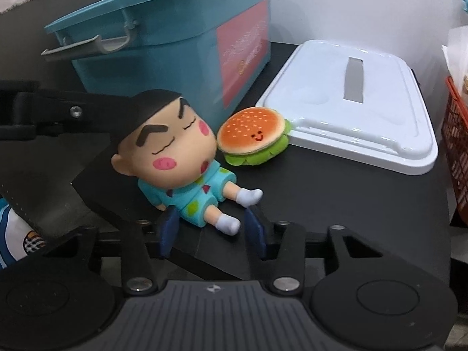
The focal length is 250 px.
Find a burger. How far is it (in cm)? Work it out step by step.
Pixel: (253, 134)
Edge pixels: (222, 153), (284, 118)
Span in the image = √((284 - 222)² + (153 - 118)²) = 71 px
Actual span ≈ 6.2 cm
Depth = focal length × actual span / span in the image = 250 × 6.2 / 71 = 21.8 cm
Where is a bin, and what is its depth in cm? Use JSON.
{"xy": [184, 38], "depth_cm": 16.8}
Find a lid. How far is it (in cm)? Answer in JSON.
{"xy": [352, 106], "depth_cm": 22.8}
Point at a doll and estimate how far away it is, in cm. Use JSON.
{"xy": [180, 156], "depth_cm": 14.8}
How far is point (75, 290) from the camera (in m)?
0.05
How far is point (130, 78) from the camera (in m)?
0.20
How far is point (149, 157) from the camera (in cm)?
14.5
